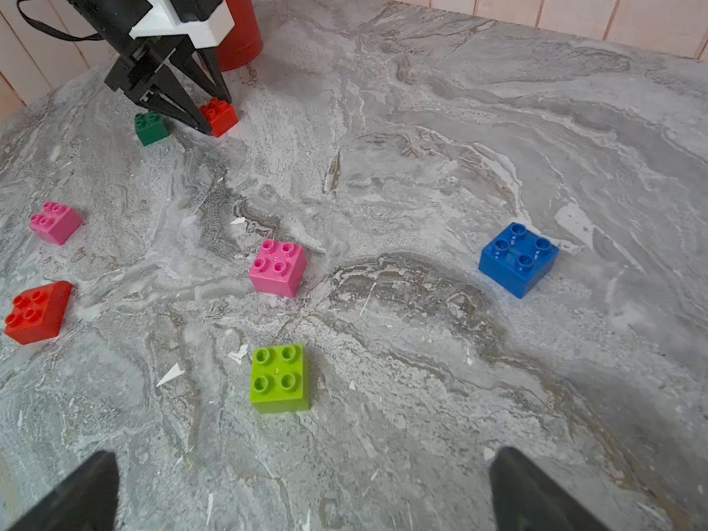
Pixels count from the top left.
[request] Starting at the red lego brick seen at (34,322) in the picture, which horizontal direction leads toward the blue brick seen at (517,259), left or right?
Options: right | left
[reply] right
[request] In image coordinates where x increases rightward, what sign, negative or positive, does the horizontal displacement from the pink brick seen at (277,271) to the blue brick seen at (517,259) have?
Options: positive | negative
[reply] positive
[request] Hooking the red lego brick seen at (34,322) and towing it rightward across the picture would take it which way, toward the centre or away from the centre?
Options: away from the centre | toward the centre
[reply] toward the centre
